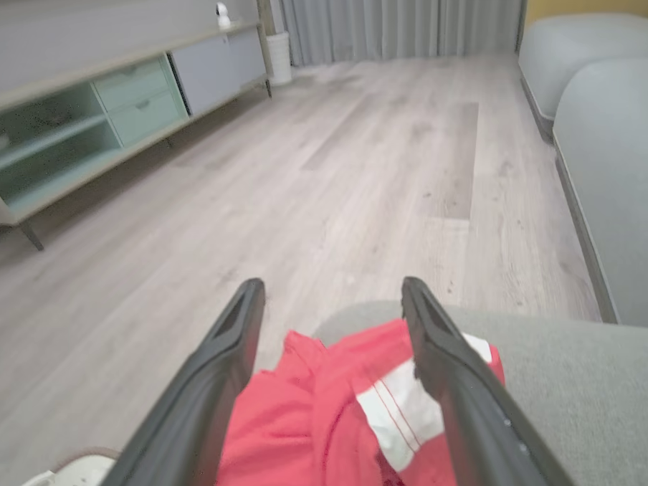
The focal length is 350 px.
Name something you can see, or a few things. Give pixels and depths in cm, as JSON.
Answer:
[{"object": "long low cabinet", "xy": [51, 130], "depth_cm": 147.0}, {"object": "white basket", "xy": [62, 482], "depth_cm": 49.4}, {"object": "pale wood floor", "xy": [374, 165], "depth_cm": 152.0}]

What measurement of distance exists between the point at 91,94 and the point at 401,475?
1808mm

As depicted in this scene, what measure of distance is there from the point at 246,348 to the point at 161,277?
113.5 centimetres

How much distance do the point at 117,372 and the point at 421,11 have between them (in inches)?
136.51

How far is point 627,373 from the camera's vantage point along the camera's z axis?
0.884ft

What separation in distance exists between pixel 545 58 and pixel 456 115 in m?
0.476

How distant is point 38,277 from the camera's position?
1.196m

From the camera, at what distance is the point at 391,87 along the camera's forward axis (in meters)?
2.498

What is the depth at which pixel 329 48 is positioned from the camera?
11.440 feet

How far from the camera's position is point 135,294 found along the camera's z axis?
105.1 cm

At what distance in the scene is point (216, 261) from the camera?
1.123 meters

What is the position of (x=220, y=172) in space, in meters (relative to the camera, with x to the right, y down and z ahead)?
(-0.496, -0.339, 1.704)

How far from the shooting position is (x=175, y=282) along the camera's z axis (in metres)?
1.074

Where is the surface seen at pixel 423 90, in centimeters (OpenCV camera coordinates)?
(65.7, -100.8, 233.2)

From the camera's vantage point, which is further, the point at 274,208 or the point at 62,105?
the point at 62,105

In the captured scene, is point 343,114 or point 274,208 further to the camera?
point 343,114

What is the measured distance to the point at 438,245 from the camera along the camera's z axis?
102.8cm

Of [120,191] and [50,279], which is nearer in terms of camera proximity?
[50,279]
